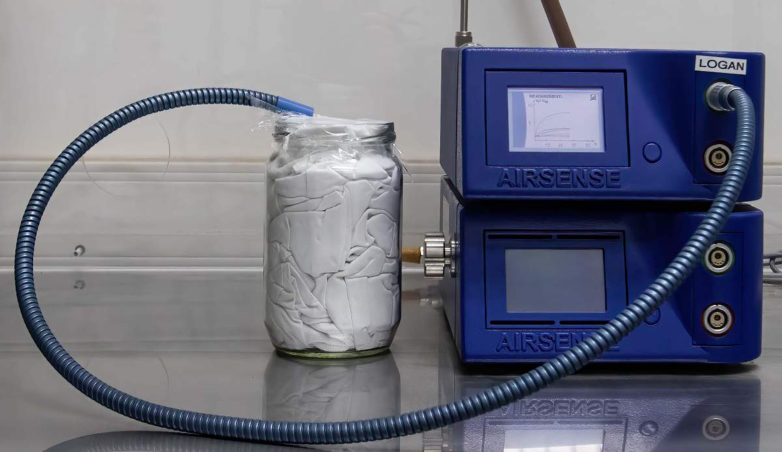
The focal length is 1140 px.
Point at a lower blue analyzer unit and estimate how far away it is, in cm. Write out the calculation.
Position in the image: (595, 278)
Edge pixels: (447, 271), (759, 290)
Span in pixels = √((759 − 447)² + (290 − 271)²) = 313 px
Real span ≈ 20.0 cm
Depth = focal length × real span ÷ span in pixels = 1140 × 20.0 ÷ 313 = 72.8 cm
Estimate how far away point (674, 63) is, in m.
0.709
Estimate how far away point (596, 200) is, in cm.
70.9
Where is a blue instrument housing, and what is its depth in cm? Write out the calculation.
Position in the image: (628, 122)
Edge pixels: (440, 124), (761, 122)
Span in pixels = √((761 − 440)² + (124 − 122)²) = 321 px
Real span ≈ 20.0 cm
Depth = focal length × real span ÷ span in pixels = 1140 × 20.0 ÷ 321 = 71.0 cm
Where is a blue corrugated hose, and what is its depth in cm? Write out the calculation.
Position in the image: (370, 424)
Edge pixels: (25, 309), (698, 260)
Span in pixels = √((698 − 25)² + (309 − 260)²) = 675 px
Real span ≈ 38.1 cm
Depth = focal length × real span ÷ span in pixels = 1140 × 38.1 ÷ 675 = 64.3 cm
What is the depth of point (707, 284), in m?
0.718
